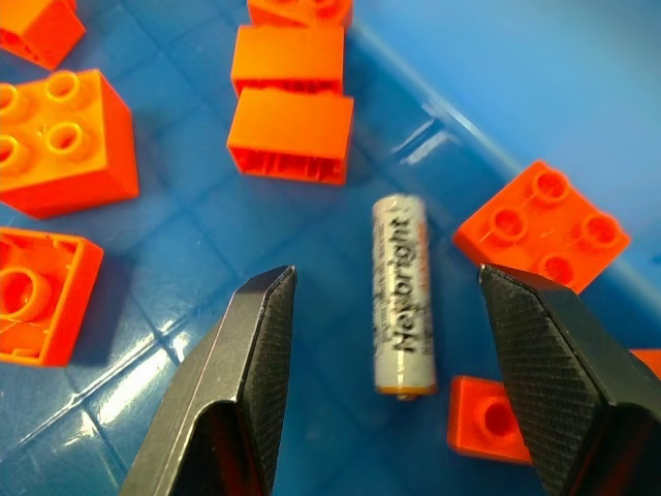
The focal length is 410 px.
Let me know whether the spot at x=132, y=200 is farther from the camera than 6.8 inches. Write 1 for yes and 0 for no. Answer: 0
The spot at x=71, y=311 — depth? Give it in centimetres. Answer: Approx. 10.5 centimetres
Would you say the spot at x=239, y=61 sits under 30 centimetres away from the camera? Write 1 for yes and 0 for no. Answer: 1
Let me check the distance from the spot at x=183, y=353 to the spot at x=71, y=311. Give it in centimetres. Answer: Approx. 3.0 centimetres
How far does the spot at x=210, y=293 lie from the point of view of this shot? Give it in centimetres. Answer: Approx. 11.5 centimetres
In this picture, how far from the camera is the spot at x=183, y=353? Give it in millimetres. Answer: Approx. 109 millimetres
